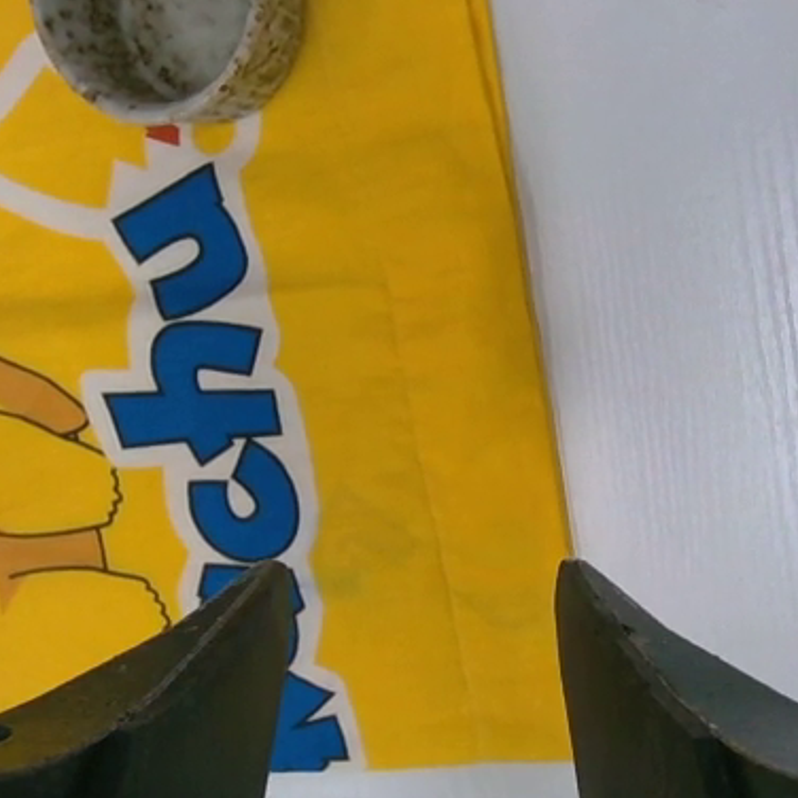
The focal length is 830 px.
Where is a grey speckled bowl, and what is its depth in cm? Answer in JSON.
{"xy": [166, 30], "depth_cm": 26.1}
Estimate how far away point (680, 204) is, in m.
0.247
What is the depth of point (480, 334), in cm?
26.7
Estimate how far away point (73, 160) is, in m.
0.284
